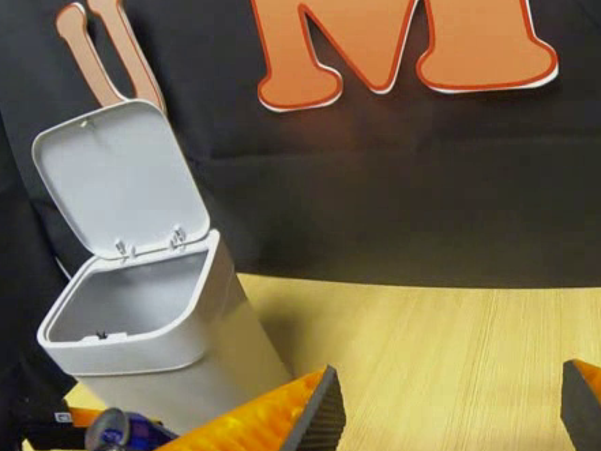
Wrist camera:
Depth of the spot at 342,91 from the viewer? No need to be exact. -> 56 centimeters
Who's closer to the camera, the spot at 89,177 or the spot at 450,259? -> the spot at 89,177
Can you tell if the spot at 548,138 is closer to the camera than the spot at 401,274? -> yes
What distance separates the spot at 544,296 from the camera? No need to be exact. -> 69 centimeters
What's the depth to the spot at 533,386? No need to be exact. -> 54 centimeters
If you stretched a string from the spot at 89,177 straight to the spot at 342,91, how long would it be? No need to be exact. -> 37 centimeters
